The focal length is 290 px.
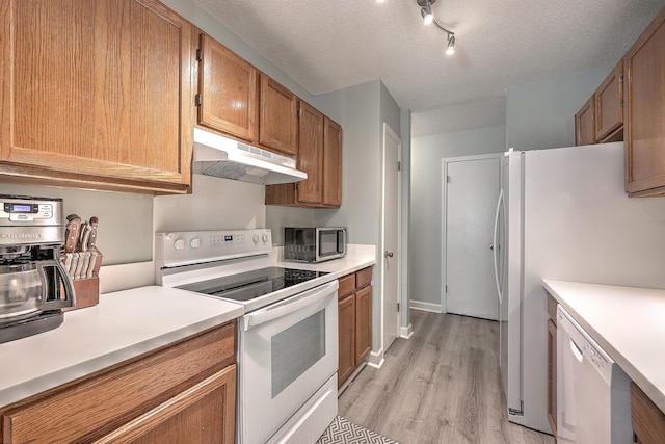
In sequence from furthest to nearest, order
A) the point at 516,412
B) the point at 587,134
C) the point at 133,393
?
the point at 587,134 > the point at 516,412 > the point at 133,393

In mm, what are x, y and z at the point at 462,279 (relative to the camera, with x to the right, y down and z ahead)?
(1681, 737, 3717)

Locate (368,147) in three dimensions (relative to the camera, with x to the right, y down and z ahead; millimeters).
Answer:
(310, -647, 2492)

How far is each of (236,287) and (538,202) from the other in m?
1.75

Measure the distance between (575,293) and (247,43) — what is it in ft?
7.95

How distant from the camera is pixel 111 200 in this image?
1298 millimetres

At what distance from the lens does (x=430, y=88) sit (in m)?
2.63

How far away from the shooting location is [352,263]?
2.20m

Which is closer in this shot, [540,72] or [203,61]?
[203,61]

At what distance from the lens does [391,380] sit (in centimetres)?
220

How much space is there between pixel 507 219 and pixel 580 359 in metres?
0.91

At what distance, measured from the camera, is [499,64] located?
2.22 meters

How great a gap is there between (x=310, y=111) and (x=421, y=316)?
9.40 feet

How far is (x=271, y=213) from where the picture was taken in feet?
7.32

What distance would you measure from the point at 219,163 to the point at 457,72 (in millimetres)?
2021

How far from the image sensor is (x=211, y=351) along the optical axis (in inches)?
39.7

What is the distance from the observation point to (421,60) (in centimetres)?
217

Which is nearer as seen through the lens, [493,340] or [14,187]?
[14,187]

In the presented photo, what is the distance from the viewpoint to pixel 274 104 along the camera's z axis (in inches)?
71.2

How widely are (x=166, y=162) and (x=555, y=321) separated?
2.02m

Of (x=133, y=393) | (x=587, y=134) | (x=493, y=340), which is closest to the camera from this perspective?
(x=133, y=393)

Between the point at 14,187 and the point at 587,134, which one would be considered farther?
the point at 587,134

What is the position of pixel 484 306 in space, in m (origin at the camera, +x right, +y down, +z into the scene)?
(1.89, 1.04, 3.58)
